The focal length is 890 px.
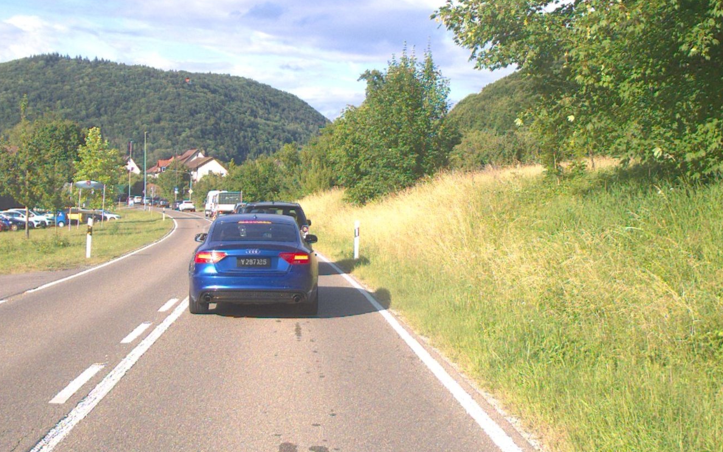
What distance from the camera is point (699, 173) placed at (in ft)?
48.1

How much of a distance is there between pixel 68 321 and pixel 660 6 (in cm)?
949

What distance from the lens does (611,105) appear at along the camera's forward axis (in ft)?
55.2

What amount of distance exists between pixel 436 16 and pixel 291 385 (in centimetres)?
1001

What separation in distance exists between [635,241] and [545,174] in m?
13.8

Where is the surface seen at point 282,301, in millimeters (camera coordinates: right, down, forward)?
(-1045, 942, 11685)

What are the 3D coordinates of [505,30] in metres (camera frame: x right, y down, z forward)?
(2.73, -3.53, 16.85)

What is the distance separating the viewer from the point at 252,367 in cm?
848

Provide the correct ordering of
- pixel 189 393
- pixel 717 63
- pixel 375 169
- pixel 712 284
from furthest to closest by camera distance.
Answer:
pixel 375 169 > pixel 717 63 > pixel 712 284 > pixel 189 393

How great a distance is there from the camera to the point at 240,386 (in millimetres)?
7468

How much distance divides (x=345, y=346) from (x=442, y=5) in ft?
26.0

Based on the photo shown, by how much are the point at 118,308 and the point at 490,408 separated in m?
7.57

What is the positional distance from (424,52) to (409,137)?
5466 mm

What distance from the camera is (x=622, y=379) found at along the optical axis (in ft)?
21.2

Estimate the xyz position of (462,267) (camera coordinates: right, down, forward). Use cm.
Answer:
(195, 76, 1730)

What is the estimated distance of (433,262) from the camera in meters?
20.4

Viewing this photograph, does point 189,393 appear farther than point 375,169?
No

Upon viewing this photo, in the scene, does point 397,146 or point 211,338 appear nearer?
point 211,338

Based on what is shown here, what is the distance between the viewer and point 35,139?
46.3 metres

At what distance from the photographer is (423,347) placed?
32.7ft

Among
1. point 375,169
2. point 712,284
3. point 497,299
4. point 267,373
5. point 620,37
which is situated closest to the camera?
point 267,373

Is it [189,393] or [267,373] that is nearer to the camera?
[189,393]

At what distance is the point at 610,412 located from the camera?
573 cm
